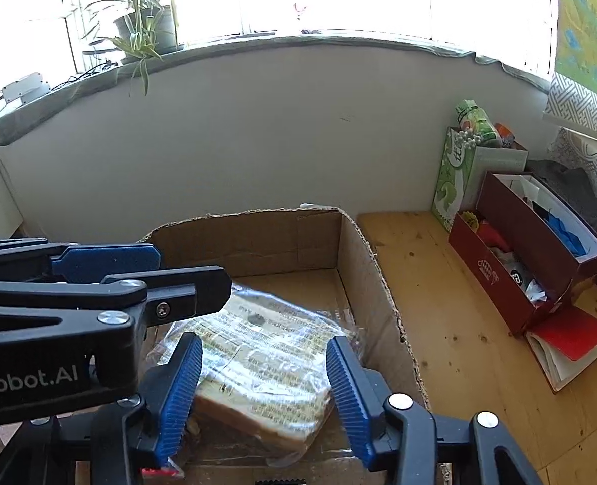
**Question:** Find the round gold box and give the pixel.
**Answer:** I can't spot any round gold box.

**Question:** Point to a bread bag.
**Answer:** (259, 348)

